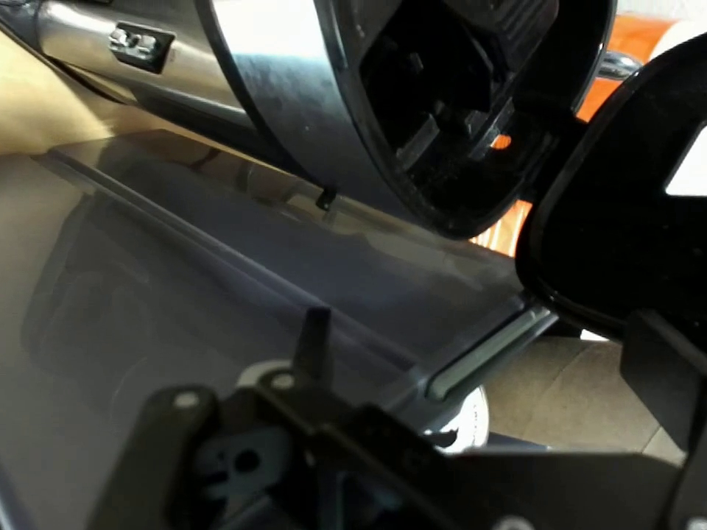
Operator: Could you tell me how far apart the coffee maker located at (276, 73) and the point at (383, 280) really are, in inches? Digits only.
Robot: 3.5
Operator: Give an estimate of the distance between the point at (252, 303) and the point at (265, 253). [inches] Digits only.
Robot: 1.5
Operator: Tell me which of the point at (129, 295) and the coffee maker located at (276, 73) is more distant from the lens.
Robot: point at (129, 295)
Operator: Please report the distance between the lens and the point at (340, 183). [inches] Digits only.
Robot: 8.0
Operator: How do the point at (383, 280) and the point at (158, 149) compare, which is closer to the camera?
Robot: point at (383, 280)
